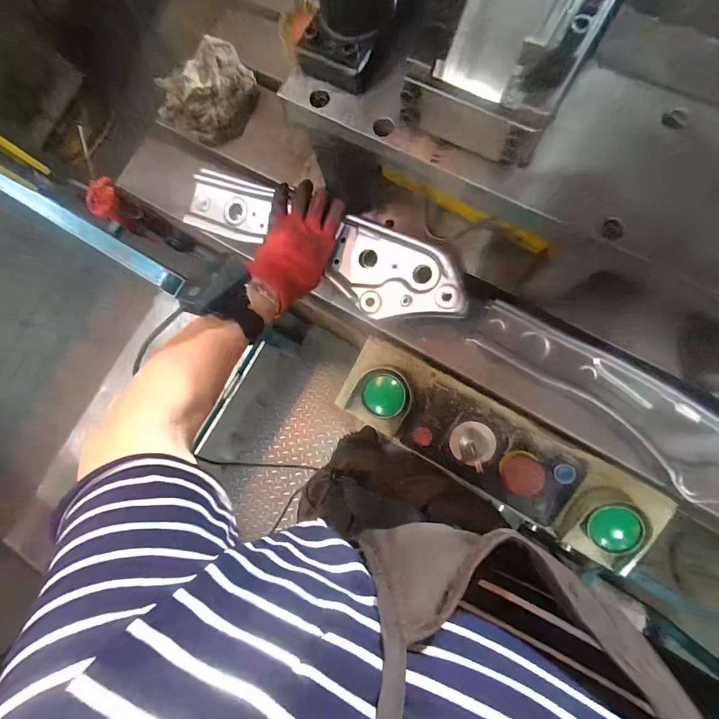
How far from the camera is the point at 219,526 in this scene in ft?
0.774

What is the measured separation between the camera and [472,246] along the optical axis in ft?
1.730

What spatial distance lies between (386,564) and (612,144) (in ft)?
1.579

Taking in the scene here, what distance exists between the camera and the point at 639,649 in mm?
213

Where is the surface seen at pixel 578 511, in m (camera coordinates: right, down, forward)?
(0.326, 0.226, 0.534)

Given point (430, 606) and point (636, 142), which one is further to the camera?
point (636, 142)

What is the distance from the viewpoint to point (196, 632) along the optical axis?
15.4 centimetres

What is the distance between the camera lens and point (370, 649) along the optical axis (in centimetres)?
17.4

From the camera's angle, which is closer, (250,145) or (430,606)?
(430,606)

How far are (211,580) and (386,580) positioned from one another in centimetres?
10.2

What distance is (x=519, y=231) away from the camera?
1.620 ft

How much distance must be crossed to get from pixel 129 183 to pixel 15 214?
505 mm

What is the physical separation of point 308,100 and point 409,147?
0.122 meters

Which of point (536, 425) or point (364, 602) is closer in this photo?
point (364, 602)

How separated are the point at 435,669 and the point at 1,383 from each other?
5.167 ft

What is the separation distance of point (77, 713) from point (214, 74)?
2.609 feet

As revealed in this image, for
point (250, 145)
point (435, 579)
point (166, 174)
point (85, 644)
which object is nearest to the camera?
point (85, 644)

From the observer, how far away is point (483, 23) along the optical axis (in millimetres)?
278

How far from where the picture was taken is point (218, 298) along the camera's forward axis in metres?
0.353

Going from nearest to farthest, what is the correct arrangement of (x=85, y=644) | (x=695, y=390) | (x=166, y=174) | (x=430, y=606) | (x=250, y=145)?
1. (x=85, y=644)
2. (x=430, y=606)
3. (x=695, y=390)
4. (x=250, y=145)
5. (x=166, y=174)

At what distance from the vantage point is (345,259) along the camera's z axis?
19.36 inches

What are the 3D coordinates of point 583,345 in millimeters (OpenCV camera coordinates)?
(320, -21, 514)

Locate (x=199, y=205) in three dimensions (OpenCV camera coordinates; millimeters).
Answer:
(-247, -237, 555)
